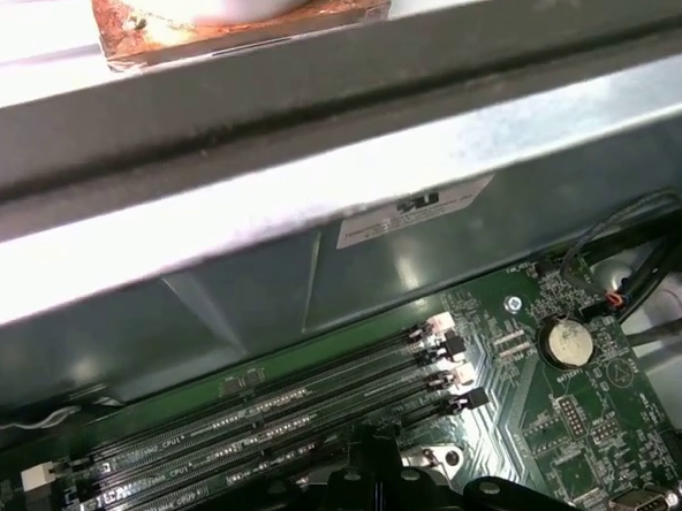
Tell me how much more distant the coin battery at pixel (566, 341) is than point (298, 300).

Approximately 7.0 centimetres.

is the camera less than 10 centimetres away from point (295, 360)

No.

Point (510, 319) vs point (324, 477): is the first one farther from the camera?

Yes.

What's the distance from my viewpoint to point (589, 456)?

Approximately 18.4 centimetres.

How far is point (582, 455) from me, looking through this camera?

Approximately 18.3 centimetres.

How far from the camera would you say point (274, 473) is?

Approximately 16.7 centimetres.

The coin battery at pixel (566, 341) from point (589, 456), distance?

Approximately 4.7 centimetres.

